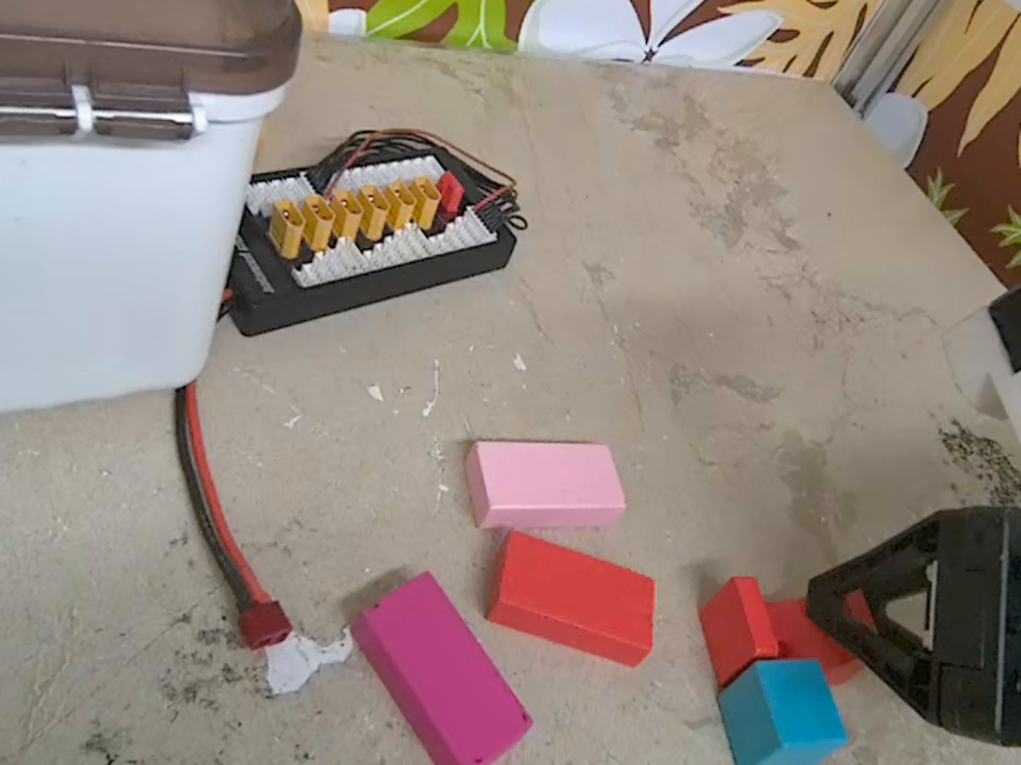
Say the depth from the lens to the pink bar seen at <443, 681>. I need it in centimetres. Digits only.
29.8

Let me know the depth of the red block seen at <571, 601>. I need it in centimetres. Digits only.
33.5

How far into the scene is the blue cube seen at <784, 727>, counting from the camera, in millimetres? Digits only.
321

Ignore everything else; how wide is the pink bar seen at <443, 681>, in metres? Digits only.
0.031

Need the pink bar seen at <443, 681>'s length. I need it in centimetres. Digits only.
6.0

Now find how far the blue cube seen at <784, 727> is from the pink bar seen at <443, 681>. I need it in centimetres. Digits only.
11.9

